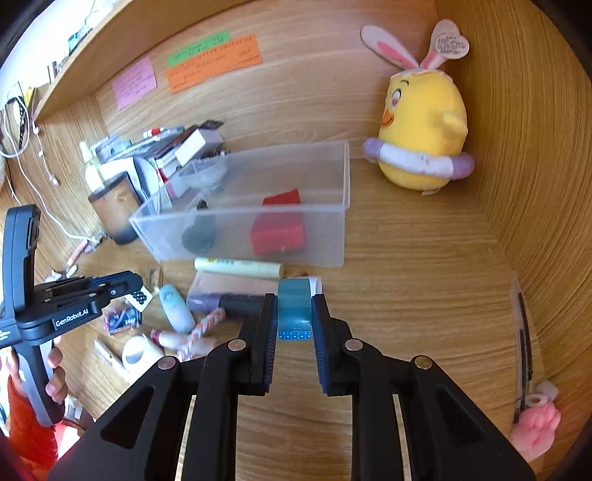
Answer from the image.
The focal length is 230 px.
Of the point at <273, 418> and the point at <474, 213>, the more distant from the viewpoint is the point at <474, 213>.
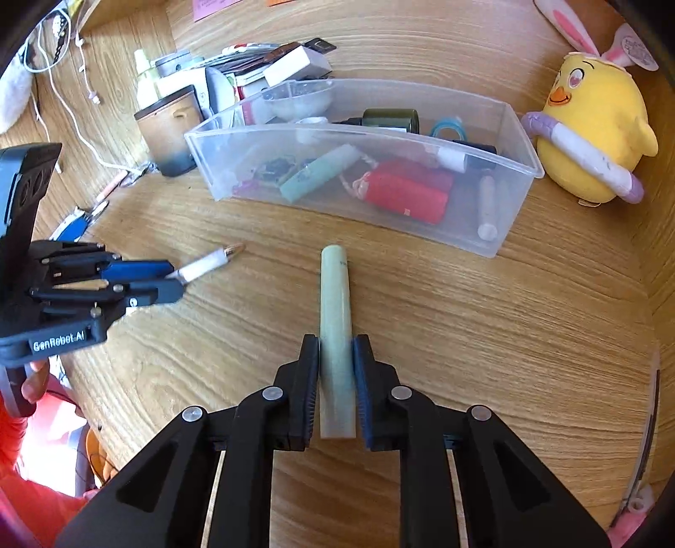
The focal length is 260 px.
Of the point at <391, 401> and the point at <522, 375>, the more distant from the viewpoint is the point at <522, 375>.
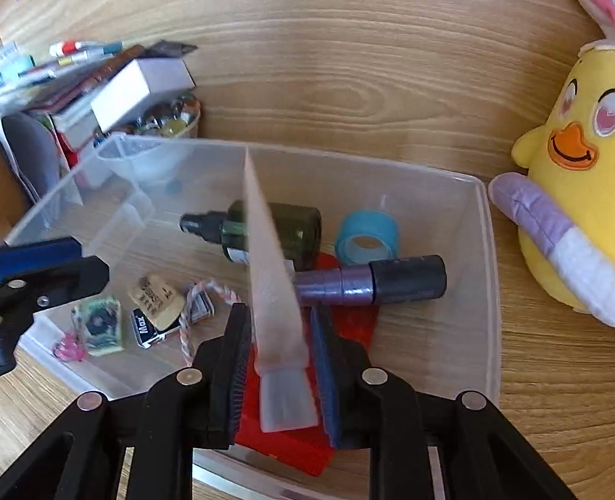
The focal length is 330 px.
Of the point at <334, 273> and the point at <159, 110>, the more distant from the viewpoint is the point at <159, 110>.
